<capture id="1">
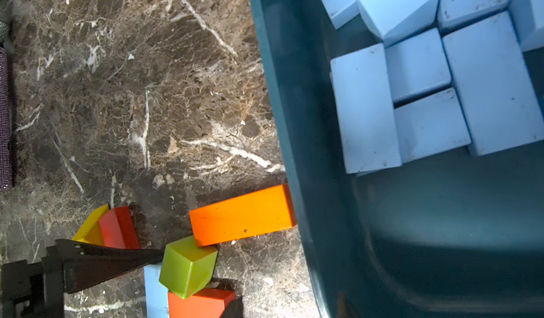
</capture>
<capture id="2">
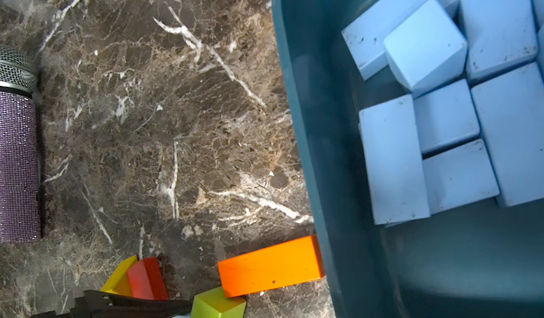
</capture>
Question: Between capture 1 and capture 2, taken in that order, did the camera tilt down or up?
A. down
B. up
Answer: B

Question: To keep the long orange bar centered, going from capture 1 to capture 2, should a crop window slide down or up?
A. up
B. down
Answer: B

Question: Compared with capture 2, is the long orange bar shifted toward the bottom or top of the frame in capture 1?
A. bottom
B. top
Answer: B

